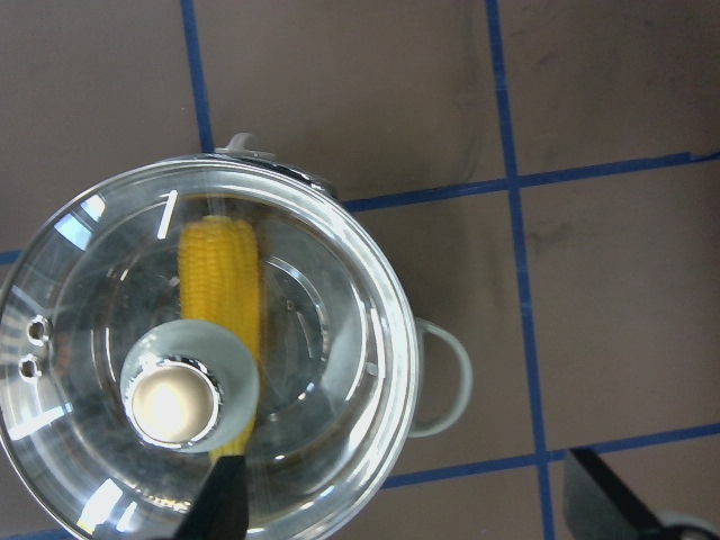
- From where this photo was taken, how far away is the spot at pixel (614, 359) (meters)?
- roughly 0.431 m
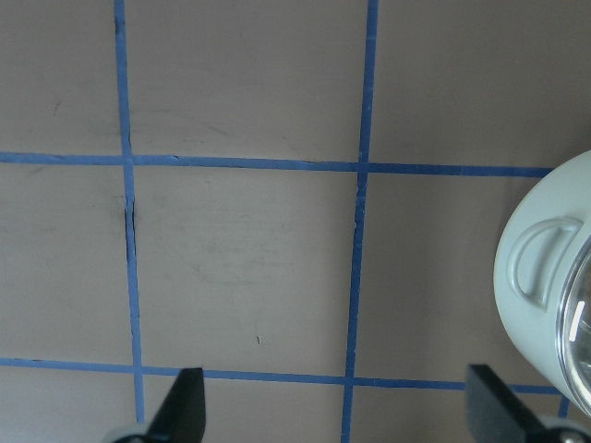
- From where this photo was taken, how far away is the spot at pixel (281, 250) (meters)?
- roughly 0.451 m
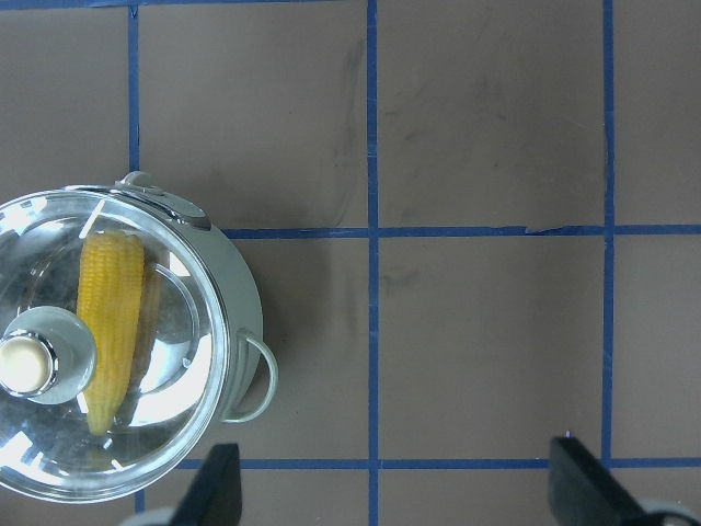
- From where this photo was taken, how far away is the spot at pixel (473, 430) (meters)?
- roughly 0.517 m
